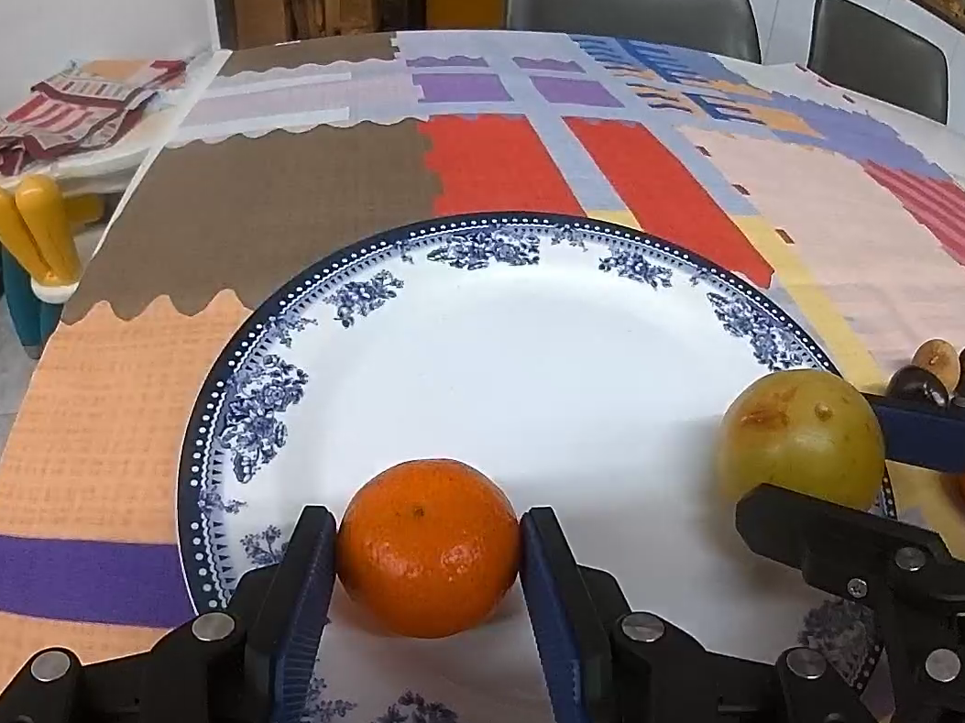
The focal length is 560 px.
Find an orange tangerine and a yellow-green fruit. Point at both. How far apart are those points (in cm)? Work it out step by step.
Orange tangerine: pixel (427, 547), depth ≈ 10.5 cm
Yellow-green fruit: pixel (801, 440), depth ≈ 11.1 cm
Difference in the image plane ≈ 9.0 cm
Depth difference = 11.1 − 10.5 = 0.6 cm
Total distance = √(difference in the image plane² + depth difference²) = √(9.0² + 0.6²) = 9.0 cm
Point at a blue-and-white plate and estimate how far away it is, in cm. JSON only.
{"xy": [251, 399], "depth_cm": 16.1}
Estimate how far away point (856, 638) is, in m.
0.106
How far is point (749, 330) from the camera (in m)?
0.187
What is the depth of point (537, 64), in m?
0.425
